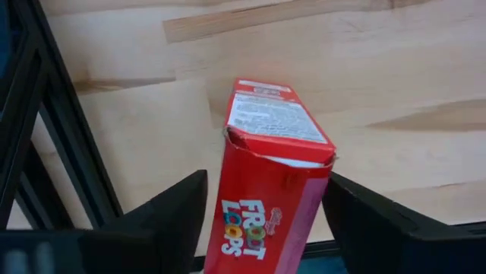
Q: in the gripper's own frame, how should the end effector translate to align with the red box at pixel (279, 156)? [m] 0.002 m to the right; 0.021 m up
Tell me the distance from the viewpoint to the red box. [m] 0.084 m
